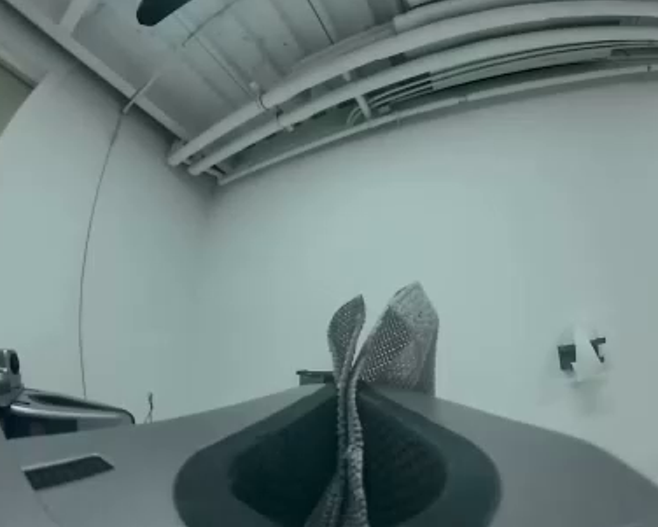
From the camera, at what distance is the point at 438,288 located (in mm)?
1218

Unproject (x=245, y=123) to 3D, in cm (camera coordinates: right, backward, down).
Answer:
(-65.5, -186.7, -107.4)

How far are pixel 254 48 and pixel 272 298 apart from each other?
5.646 feet

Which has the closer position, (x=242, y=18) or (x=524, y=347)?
(x=524, y=347)

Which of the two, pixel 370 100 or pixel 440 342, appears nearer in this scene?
pixel 440 342

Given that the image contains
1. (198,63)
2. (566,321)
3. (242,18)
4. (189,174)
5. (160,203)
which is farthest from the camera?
(189,174)

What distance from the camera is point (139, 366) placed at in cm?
153.8

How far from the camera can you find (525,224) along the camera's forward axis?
1.08m

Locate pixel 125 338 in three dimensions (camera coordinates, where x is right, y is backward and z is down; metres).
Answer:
(-1.335, -1.501, 0.502)

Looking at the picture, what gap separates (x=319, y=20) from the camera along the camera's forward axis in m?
1.33

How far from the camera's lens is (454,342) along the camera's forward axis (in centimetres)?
111.3

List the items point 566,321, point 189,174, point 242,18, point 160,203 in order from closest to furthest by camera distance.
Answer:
1. point 566,321
2. point 242,18
3. point 160,203
4. point 189,174

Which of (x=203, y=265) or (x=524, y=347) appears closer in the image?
(x=524, y=347)

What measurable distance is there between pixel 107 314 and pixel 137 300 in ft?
0.76

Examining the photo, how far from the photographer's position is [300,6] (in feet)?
4.06

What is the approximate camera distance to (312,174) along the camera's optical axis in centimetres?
185.5

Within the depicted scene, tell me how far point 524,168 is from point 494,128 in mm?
338

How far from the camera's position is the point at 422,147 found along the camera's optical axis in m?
1.49

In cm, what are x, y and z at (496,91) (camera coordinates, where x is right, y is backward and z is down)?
(102.6, -127.9, -106.0)

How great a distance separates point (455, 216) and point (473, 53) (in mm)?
956

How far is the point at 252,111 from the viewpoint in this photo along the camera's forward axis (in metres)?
1.55

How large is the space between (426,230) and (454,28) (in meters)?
1.10

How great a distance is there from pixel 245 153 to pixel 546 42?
2448 mm
